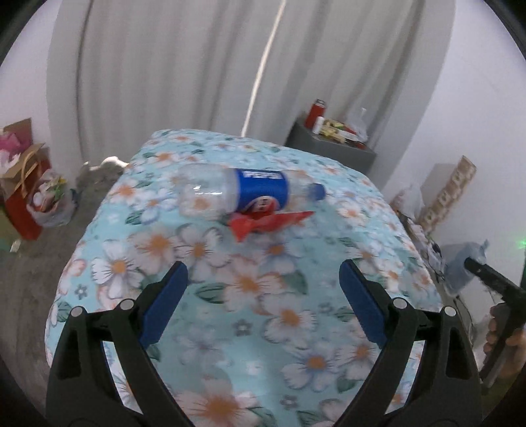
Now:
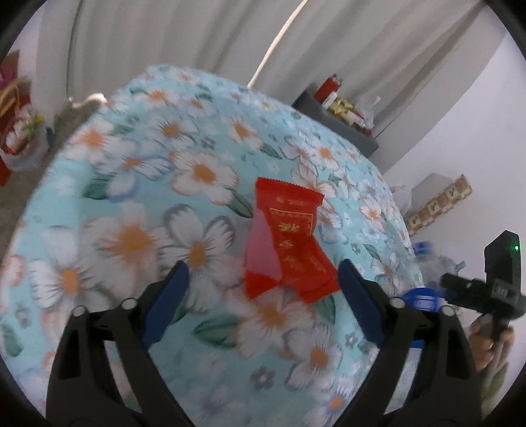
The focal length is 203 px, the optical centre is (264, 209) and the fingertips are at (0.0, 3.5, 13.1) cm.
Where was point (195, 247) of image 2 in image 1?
[196, 245]
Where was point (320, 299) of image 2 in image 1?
[290, 275]
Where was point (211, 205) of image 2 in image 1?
[206, 221]
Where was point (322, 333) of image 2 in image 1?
[293, 300]
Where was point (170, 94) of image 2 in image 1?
[173, 154]
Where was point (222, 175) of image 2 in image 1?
[213, 203]
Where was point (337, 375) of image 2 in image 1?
[314, 338]
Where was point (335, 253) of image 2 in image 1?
[306, 245]
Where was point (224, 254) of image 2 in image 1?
[215, 248]
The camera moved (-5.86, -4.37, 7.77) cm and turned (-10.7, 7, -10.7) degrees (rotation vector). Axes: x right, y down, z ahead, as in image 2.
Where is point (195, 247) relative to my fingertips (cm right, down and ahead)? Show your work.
In image 1: (196, 245)
Lens distortion: small
Corrected for the turn = (196, 245) rotated by (10.7, -7, 10.7) degrees = (166, 192)
Disparity in y = 192 − 247 = -55 px
Pixels from centre = 192 − 209 = -17 px
Depth = (focal length × move down − pixels from centre × move ahead) ÷ disparity = (203 × (-4.37) − (-17) × 7.77) ÷ (-55) = (-887.11 − (-132.09)) ÷ (-55) = -755.02 ÷ (-55) = 13.7 cm
Right of the camera ≈ -4.9 cm
Down from the camera ≈ 2.7 cm
From the fingertips = (right, down, depth) − fingertips = (-4.9, 2.7, 13.7) − (0.0, 3.5, 13.1) = (-4.9, -0.8, 0.6) cm
Between the fingers? maybe
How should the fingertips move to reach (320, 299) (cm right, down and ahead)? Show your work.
In image 1: (290, 275)
Lens distortion: too large to triangulate
Depth by eye ≈ 16.2 cm
Right of the camera ≈ 4.9 cm
Down from the camera ≈ 8.0 cm
From the fingertips = (right, down, depth) − fingertips = (4.9, 8.0, 16.2) − (0.0, 3.5, 13.1) = (4.9, 4.5, 3.1) cm
Between the fingers? no
